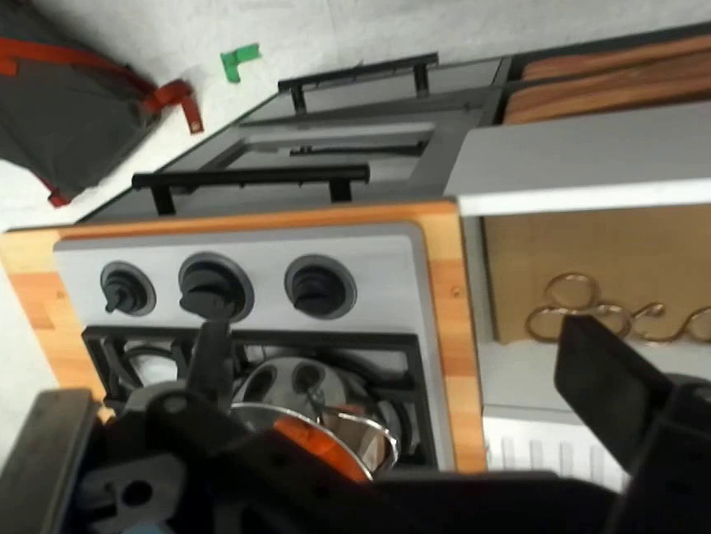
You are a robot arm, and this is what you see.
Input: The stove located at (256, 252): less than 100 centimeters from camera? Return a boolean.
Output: true
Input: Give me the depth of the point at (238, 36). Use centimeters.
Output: 96.1 centimeters
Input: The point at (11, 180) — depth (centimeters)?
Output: 125.9 centimeters
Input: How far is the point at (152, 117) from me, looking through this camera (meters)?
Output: 0.998 meters
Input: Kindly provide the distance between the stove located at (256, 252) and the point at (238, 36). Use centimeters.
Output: 66.7 centimeters
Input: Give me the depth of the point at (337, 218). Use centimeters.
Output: 41.1 centimeters
